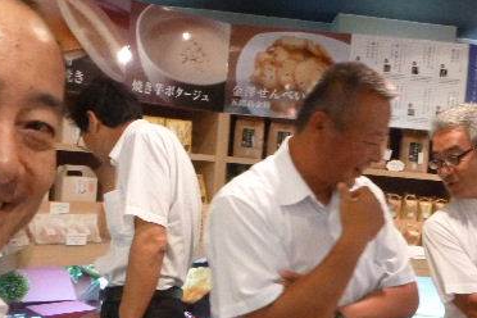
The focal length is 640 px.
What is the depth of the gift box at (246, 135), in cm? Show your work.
Endpoints: (249, 117), (249, 158)
Actual span ≈ 23.9 cm
Span in the image = 158 − 117 = 41 px
Distance from the camera = focal length × actual span ÷ span in the image = 640 × 23.9 ÷ 41 = 373.1 cm
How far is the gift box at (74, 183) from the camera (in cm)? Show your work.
Endpoints: (54, 185), (97, 185)
Actual span ≈ 20.5 cm
Span in the image = 97 − 54 = 43 px
Distance from the camera = focal length × actual span ÷ span in the image = 640 × 20.5 ÷ 43 = 305.1 cm
